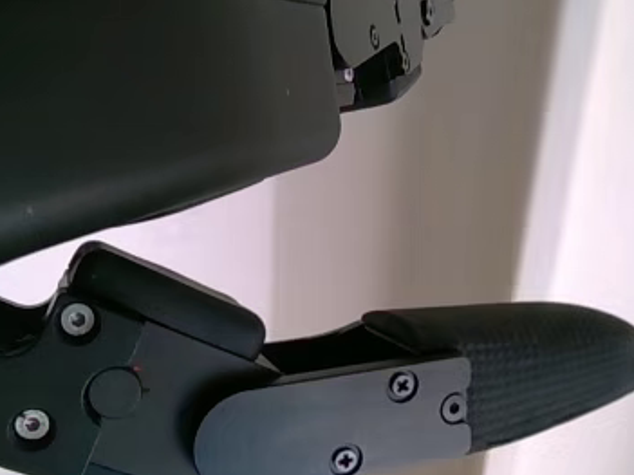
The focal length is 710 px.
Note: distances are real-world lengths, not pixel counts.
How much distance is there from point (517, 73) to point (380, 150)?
0.334ft

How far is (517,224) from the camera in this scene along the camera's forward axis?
1.703ft

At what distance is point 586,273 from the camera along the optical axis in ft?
1.839

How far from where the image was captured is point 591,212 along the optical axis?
543 millimetres

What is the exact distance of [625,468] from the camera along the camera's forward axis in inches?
24.67

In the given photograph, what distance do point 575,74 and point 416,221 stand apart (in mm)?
141

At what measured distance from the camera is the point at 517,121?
500mm

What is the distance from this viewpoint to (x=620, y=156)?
52.7cm

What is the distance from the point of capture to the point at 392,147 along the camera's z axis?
1.658ft

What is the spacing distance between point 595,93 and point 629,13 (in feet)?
0.173

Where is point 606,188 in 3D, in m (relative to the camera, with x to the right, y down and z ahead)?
(0.211, -0.034, 0.536)

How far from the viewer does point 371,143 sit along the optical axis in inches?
19.85

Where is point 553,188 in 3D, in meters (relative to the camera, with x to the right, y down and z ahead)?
(0.158, -0.031, 0.489)

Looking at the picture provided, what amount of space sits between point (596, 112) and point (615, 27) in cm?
5.6

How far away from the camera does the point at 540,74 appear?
0.487 metres

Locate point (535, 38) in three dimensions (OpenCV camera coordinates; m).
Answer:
(0.141, -0.127, 0.480)
